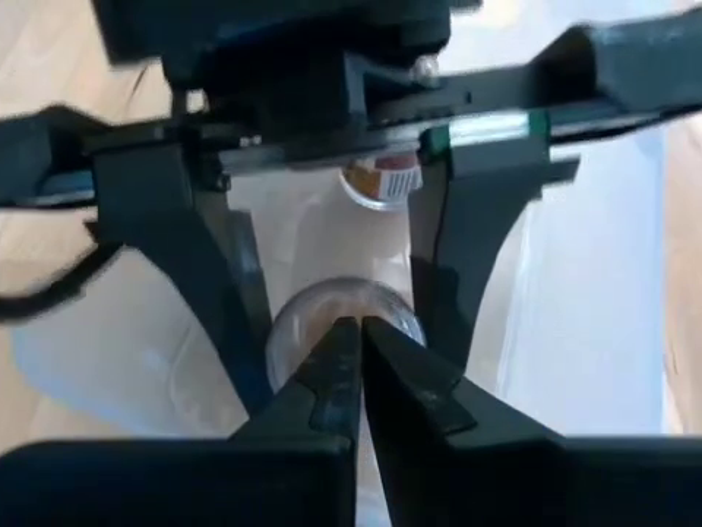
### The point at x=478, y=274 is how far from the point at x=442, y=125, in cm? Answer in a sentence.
Going straight from the point at x=442, y=125 to the point at x=478, y=274 covers 3.8 centimetres.

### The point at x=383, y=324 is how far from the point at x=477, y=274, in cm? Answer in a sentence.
Going straight from the point at x=477, y=274 to the point at x=383, y=324 covers 3.3 centimetres.

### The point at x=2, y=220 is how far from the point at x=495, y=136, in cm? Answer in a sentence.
Going straight from the point at x=495, y=136 to the point at x=2, y=220 covers 22.2 centimetres.

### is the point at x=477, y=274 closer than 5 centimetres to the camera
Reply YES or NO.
NO.

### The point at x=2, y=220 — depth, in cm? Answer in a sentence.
The point at x=2, y=220 lies at roughly 20.9 centimetres from the camera.

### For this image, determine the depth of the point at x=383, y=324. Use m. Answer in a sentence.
The z-distance from the camera to the point at x=383, y=324 is 0.102 metres.

